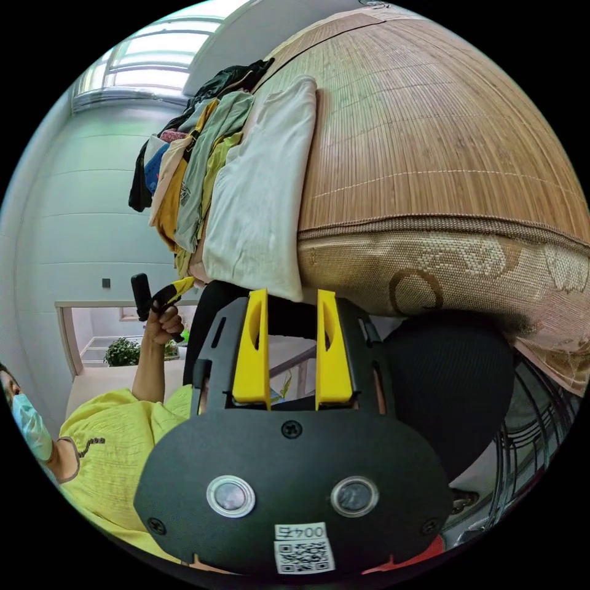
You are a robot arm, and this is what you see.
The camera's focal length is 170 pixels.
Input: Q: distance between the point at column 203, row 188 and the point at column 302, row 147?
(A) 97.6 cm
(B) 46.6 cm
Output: B
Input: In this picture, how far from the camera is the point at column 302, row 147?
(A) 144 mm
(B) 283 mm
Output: A
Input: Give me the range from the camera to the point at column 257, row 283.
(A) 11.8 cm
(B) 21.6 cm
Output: B
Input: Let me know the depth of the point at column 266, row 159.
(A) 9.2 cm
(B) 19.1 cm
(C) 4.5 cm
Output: B
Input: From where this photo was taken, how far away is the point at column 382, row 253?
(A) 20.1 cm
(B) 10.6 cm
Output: B
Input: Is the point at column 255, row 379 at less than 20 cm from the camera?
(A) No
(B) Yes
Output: B
